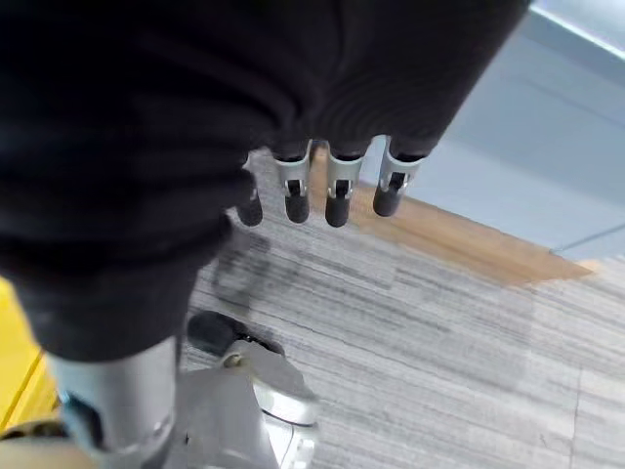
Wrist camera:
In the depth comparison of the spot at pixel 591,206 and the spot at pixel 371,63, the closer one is the spot at pixel 371,63.
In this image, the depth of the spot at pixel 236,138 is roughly seven centimetres.
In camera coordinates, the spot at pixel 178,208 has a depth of six centimetres.
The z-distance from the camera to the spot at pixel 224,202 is seven centimetres.
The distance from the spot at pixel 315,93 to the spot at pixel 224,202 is three centimetres.
